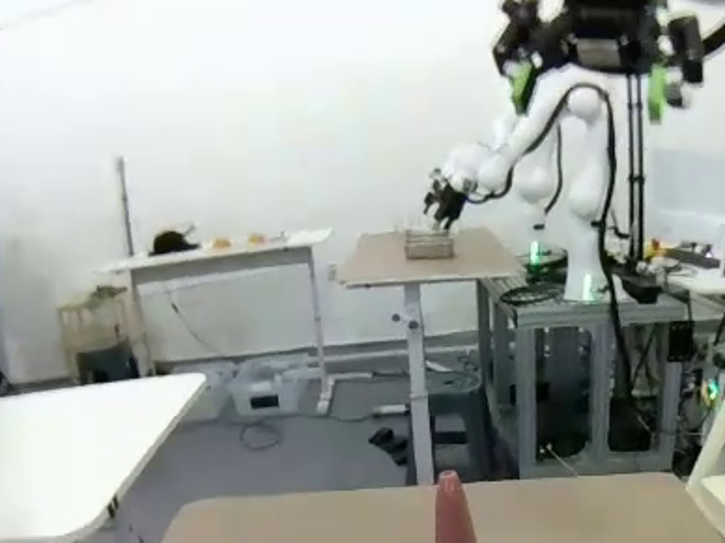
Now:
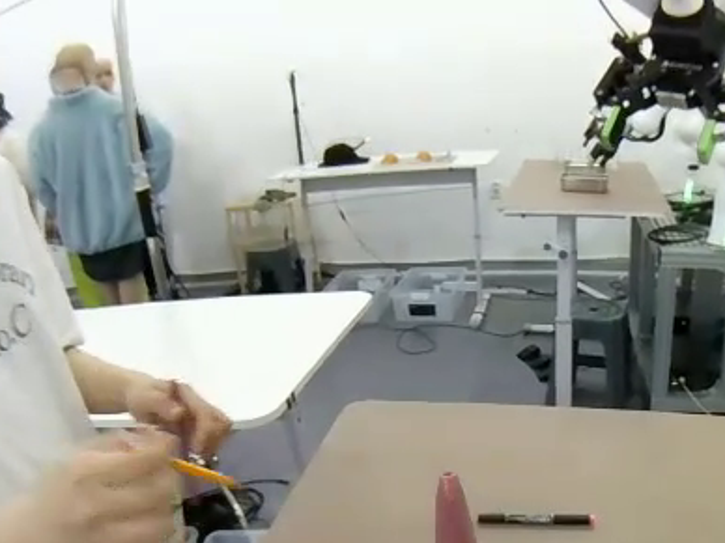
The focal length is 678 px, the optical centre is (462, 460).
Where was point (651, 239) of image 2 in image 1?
[503, 302]
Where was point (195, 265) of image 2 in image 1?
[29, 372]
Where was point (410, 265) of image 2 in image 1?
[248, 357]
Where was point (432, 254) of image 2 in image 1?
[270, 343]
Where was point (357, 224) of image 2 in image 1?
[191, 316]
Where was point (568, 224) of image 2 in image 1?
[415, 294]
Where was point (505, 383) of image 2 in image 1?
[360, 469]
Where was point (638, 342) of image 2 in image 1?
[496, 414]
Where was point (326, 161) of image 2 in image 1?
[155, 250]
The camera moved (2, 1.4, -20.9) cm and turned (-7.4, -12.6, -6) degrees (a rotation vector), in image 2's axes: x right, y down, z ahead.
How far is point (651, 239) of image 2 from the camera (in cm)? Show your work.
Match in image 1: (503, 302)
Lens distortion: too large to triangulate
Depth ≈ 242.3 cm
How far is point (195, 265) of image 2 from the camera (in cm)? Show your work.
Match in image 1: (29, 372)
Lens distortion: too large to triangulate
Depth ≈ 476.2 cm
